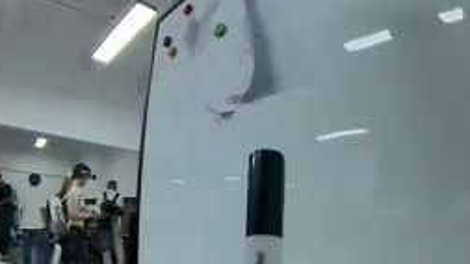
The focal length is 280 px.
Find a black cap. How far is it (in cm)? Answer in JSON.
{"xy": [264, 177], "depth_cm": 12.2}
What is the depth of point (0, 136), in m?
3.459
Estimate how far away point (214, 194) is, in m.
0.475
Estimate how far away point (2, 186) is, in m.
3.511
